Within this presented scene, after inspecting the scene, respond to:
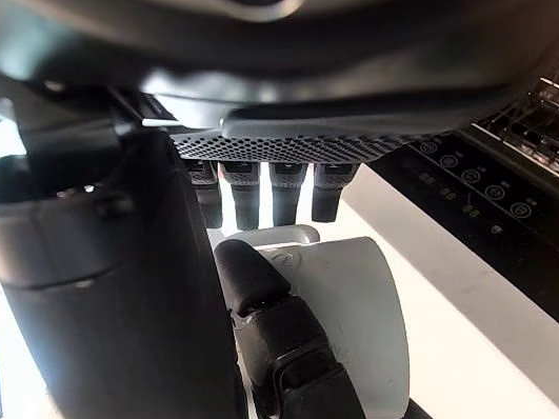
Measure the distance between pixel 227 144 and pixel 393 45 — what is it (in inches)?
2.14

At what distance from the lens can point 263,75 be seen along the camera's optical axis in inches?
1.83

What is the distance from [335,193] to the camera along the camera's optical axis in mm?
148

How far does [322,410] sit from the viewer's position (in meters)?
0.084

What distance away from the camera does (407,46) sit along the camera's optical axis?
4.6cm

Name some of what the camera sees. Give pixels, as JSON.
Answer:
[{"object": "cup", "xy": [354, 305]}]

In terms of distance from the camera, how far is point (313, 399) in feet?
0.277

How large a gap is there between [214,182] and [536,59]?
0.118 meters

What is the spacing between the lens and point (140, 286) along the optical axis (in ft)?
0.176

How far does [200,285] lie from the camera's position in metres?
0.065

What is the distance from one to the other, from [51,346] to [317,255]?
0.084m

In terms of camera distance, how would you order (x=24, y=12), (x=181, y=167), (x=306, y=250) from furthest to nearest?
(x=306, y=250) > (x=181, y=167) > (x=24, y=12)

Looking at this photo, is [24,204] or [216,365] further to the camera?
[216,365]

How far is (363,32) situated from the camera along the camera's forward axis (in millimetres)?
43

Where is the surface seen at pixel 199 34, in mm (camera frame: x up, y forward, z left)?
(23, 41, 11)

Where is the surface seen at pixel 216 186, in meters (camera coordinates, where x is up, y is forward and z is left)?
(0.011, 0.149, 0.030)

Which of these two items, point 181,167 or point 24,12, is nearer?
point 24,12

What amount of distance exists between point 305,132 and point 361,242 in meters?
0.072
